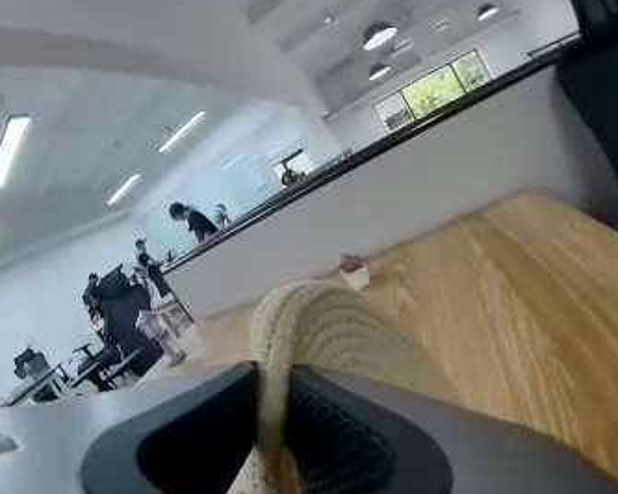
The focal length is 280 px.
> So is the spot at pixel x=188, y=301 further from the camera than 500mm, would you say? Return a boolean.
true
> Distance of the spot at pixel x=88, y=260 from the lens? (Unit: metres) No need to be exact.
5.10m
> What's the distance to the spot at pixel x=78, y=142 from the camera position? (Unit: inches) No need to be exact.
146in
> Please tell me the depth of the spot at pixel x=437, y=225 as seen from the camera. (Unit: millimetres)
720mm
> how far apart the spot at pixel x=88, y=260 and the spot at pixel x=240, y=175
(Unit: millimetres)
3962mm
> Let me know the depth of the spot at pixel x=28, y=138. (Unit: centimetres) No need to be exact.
268cm
